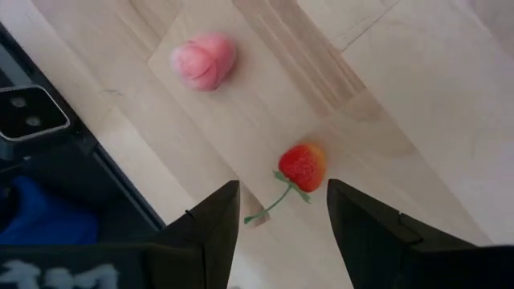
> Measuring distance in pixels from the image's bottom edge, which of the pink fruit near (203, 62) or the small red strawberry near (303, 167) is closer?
the small red strawberry
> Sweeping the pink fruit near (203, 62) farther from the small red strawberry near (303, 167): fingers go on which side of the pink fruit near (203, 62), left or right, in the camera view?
right
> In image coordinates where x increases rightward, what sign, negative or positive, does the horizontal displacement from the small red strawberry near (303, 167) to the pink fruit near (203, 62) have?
negative
